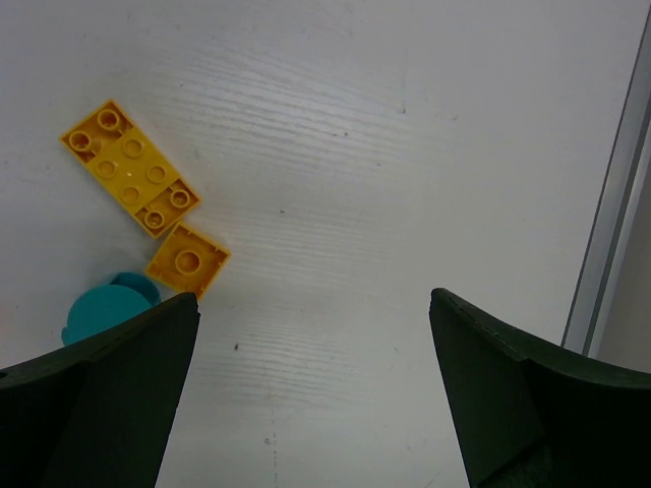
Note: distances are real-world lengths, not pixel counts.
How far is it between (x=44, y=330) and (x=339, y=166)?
18.5cm

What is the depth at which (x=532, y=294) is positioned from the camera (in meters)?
0.299

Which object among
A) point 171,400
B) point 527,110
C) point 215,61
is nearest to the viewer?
point 171,400

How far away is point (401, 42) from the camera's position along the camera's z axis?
0.243m

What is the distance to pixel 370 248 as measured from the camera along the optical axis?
256mm

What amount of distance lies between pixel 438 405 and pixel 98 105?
0.931 feet

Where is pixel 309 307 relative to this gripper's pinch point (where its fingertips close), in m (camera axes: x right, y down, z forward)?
(-0.006, 0.018, 0.100)

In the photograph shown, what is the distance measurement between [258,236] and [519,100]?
0.199 meters

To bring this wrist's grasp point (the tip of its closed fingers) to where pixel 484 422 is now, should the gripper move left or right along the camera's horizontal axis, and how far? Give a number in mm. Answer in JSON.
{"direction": "right", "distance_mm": 43}

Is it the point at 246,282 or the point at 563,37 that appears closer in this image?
the point at 246,282

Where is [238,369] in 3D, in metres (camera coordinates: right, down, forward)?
(-0.054, 0.074, 0.242)

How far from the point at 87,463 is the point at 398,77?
0.240 m

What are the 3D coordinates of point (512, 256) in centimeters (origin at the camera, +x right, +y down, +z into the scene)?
(13.3, 0.7, 28.9)

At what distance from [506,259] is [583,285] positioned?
8.4 cm

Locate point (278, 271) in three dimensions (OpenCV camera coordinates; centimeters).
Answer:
(-2.9, 1.5, 24.1)

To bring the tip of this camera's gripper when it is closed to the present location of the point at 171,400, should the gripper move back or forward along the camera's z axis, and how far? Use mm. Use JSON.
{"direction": "back", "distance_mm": 27}

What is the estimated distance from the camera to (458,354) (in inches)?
4.59

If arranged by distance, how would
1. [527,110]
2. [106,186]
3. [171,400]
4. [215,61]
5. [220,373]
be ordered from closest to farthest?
[171,400], [106,186], [215,61], [220,373], [527,110]

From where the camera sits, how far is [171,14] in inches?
8.10

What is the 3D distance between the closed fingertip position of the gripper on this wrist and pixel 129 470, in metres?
0.076

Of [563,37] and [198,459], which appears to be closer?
[198,459]

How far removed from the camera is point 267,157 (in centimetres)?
23.0

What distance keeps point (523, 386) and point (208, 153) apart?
193 mm

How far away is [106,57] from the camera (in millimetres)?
200

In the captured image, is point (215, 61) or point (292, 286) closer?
point (215, 61)

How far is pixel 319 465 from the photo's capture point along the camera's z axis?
26.7cm

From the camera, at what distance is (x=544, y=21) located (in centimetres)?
27.1
